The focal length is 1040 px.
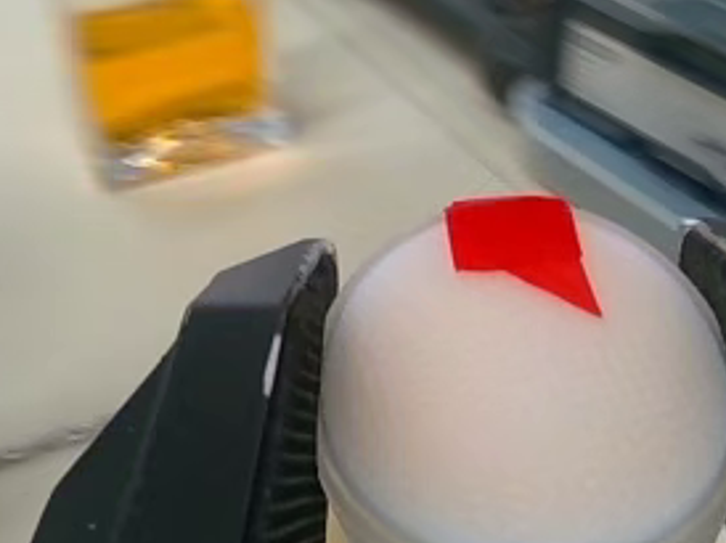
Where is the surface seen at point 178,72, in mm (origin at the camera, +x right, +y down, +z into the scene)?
(-79, -85, 441)

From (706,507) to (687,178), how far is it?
0.36 metres

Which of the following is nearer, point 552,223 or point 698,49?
point 552,223

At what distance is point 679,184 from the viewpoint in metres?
0.42

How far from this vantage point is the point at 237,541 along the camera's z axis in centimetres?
6.2

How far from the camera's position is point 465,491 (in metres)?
0.08

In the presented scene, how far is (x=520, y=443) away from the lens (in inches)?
3.18

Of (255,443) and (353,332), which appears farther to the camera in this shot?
(353,332)

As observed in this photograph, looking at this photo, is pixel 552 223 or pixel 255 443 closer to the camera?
pixel 255 443

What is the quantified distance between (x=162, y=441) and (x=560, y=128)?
1.316 feet

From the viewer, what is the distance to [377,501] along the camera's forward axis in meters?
0.08

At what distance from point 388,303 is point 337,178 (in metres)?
0.39

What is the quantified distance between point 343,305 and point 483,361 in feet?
0.05

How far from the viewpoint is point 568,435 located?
3.18 inches

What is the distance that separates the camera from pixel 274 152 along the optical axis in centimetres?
49.2

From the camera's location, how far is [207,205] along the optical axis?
1.520 feet

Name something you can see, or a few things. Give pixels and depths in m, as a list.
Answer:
- round white screw cap (531, 454): 0.080 m

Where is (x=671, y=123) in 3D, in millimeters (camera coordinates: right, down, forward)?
(125, -60, 415)
